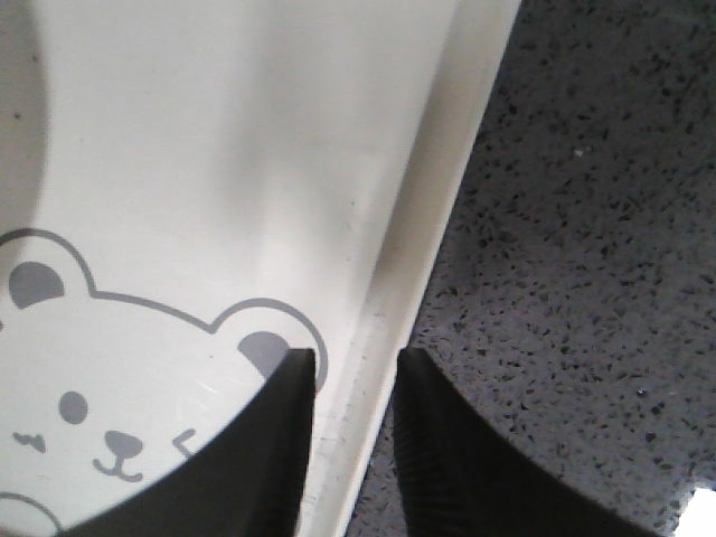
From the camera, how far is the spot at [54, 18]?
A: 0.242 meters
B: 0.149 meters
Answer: B
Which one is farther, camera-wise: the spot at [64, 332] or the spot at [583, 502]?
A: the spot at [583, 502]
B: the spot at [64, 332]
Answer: B
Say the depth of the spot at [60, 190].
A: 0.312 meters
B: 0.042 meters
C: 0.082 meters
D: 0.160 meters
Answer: D
